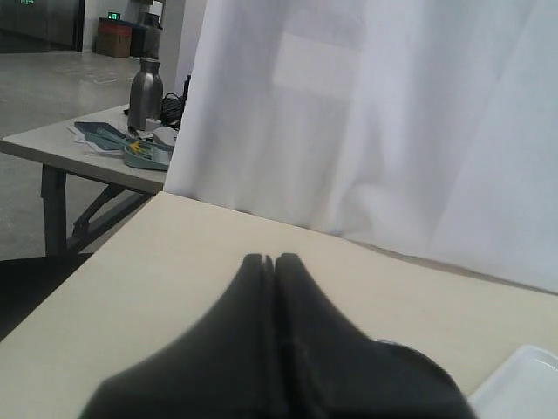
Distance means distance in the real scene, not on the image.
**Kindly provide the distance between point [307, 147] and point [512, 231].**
about 33.1 centimetres

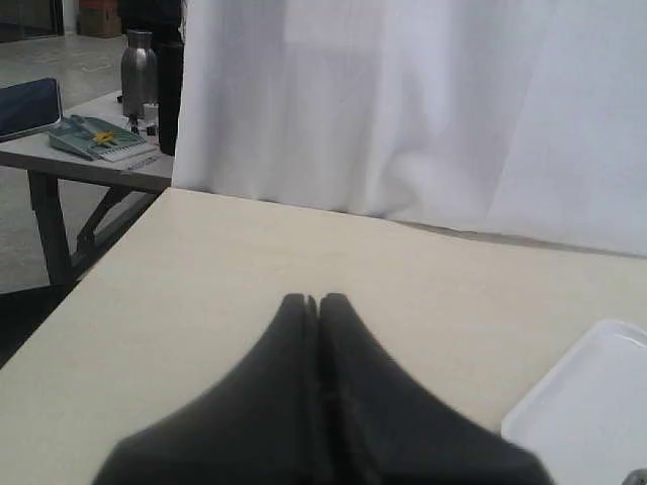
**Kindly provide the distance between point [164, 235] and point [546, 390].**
about 42.5 centimetres

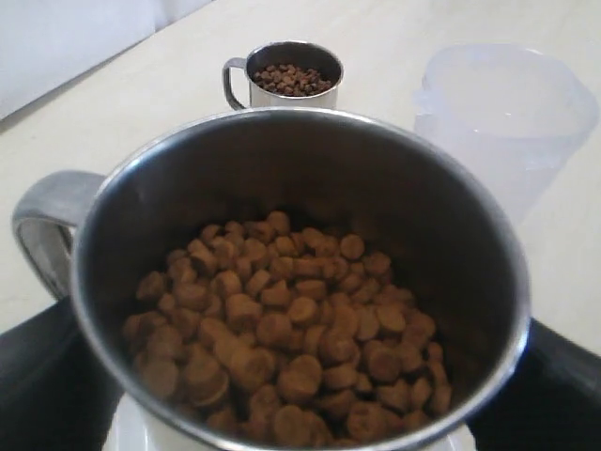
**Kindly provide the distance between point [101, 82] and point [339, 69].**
about 25.1 centimetres

